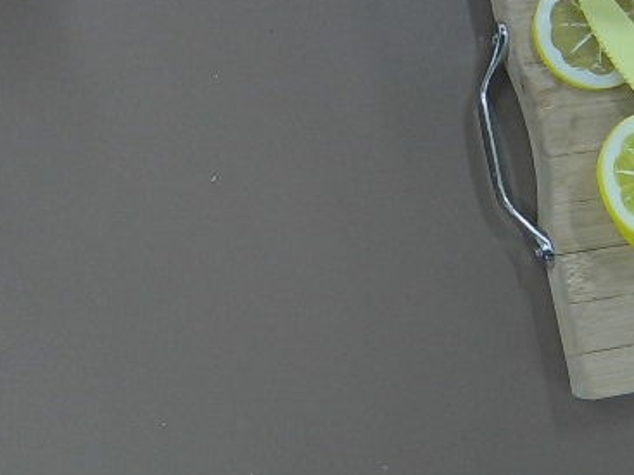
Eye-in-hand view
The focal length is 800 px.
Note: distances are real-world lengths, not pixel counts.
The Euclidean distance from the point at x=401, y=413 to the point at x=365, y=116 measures 134 mm.
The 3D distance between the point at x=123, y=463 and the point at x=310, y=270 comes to 112 mm.
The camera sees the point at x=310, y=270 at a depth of 355 mm.
